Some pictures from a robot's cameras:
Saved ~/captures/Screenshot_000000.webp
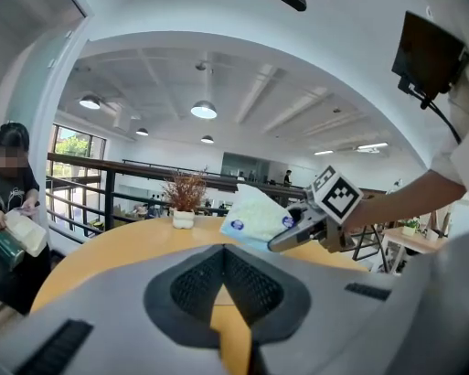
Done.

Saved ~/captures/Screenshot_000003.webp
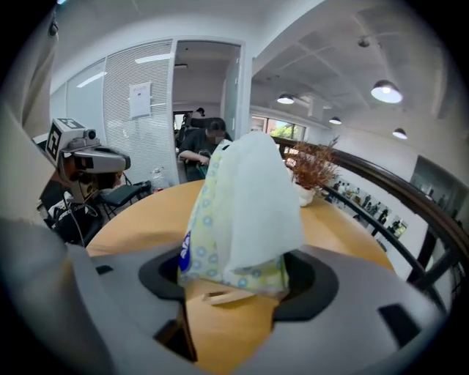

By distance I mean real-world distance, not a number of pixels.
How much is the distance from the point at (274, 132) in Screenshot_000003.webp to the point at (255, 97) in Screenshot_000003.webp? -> 5.6 ft.
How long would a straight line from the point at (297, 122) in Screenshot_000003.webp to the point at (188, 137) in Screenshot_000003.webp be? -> 16.1 ft.
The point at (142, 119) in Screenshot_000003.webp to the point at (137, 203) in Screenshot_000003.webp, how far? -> 4.5 ft.
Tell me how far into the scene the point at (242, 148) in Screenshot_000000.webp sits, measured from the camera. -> 17.2 ft.
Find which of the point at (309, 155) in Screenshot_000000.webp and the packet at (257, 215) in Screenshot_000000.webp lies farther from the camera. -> The point at (309, 155) in Screenshot_000000.webp.
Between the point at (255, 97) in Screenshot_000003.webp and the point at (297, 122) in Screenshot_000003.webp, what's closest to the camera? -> The point at (255, 97) in Screenshot_000003.webp.
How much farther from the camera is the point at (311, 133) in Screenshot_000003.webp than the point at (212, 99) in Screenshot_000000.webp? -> 3.1 ft.
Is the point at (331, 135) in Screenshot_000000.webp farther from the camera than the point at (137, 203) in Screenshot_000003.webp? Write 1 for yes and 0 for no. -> 1
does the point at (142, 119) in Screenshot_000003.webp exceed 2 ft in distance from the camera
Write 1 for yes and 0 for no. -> 1
